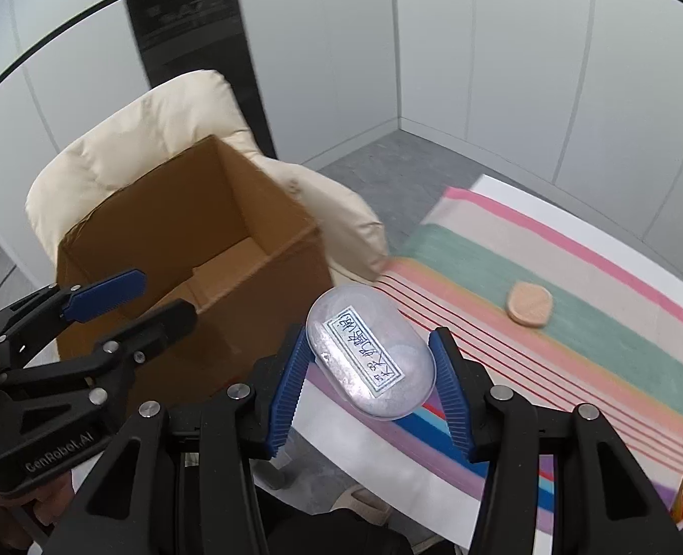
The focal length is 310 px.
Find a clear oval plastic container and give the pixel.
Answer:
(370, 351)

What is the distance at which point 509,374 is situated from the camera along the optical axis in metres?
0.313

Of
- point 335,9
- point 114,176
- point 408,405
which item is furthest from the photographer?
point 335,9

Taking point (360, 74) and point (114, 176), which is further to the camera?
point (360, 74)

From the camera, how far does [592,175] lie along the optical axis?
2.769ft

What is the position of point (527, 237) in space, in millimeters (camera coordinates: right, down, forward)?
(298, -60, 428)

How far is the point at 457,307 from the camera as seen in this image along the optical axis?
0.379 m

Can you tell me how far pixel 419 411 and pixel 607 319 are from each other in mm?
304

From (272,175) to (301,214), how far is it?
0.257 metres

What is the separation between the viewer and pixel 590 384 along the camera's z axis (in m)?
0.276

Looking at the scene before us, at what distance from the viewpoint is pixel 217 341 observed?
0.844ft

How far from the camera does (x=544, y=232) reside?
0.429 meters

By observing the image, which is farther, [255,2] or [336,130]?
[336,130]

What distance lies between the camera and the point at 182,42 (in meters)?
0.678

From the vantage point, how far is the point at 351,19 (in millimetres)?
961

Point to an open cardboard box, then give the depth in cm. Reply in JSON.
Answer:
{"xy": [185, 259], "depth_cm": 49.1}

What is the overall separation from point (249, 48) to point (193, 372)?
3.518 ft

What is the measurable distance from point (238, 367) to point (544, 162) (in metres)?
1.291

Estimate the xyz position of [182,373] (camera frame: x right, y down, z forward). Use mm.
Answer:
(-147, 90, 247)
